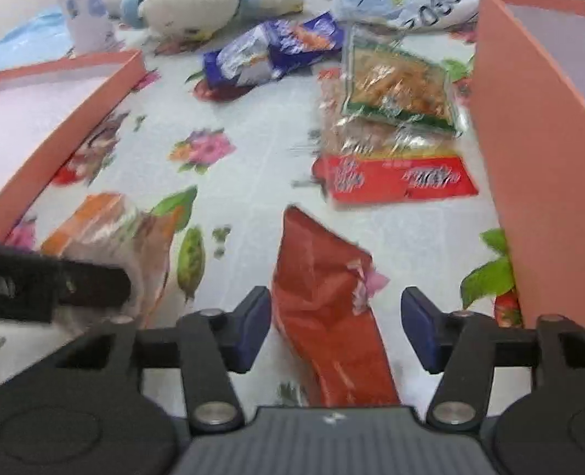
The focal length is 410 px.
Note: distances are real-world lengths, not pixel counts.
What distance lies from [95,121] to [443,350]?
0.395 metres

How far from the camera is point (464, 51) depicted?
1.328 ft

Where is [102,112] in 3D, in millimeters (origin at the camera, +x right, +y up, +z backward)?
(-201, 124, -378)

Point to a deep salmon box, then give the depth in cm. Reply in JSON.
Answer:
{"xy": [548, 166], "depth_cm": 15.7}

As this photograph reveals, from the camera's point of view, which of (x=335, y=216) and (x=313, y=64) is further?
(x=313, y=64)

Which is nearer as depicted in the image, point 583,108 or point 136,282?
point 583,108

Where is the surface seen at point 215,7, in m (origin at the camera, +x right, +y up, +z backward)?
(-0.101, 0.276, -0.432)

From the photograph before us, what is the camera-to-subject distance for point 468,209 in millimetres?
249

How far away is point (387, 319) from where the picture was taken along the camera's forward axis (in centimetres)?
20.5

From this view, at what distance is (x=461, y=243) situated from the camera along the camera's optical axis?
0.759ft

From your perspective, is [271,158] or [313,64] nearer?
[271,158]

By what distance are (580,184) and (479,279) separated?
0.317 ft

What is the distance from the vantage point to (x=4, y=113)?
1.436 feet

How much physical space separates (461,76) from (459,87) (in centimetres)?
2.4

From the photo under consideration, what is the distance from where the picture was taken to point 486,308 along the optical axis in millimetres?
198

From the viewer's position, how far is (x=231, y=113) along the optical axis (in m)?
0.357

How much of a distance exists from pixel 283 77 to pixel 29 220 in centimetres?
27.8

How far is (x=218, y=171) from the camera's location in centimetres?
30.4

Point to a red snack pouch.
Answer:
[330,299]
